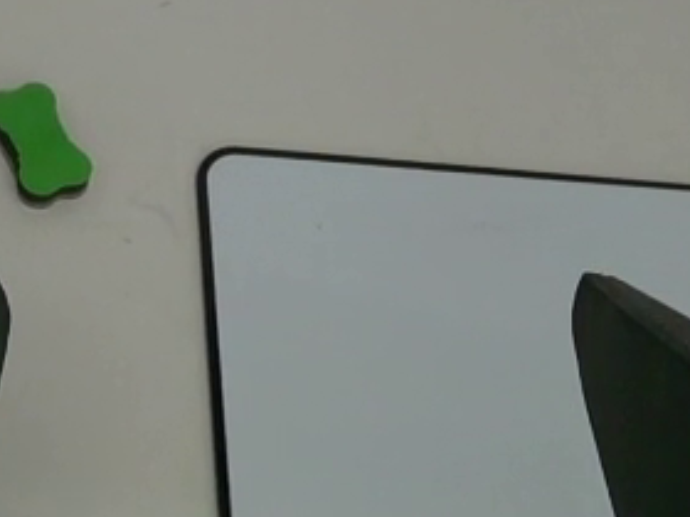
Q: Which lies at the greater depth: pixel (390, 45) or pixel (247, 210)?
A: Pixel (390, 45).
Q: distance from pixel (390, 45) to pixel (595, 505) in m?
A: 0.320 m.
Q: Camera-to-pixel (494, 13) range in m?
A: 0.706 m.
Q: How distant is pixel (247, 210) from pixel (550, 355) in m?
A: 0.198 m.
Q: How long would a straight line from pixel (627, 148) to pixel (494, 13) be in m?
A: 0.138 m.
Q: What is the distance between the camera and pixel (550, 355) in m?
A: 0.582 m.
Q: Compute the depth of pixel (595, 505) in camera coordinates. Answer in m.
A: 0.548 m.
Q: Can you tell how far pixel (627, 148) is from the camera in m?
A: 0.684 m.
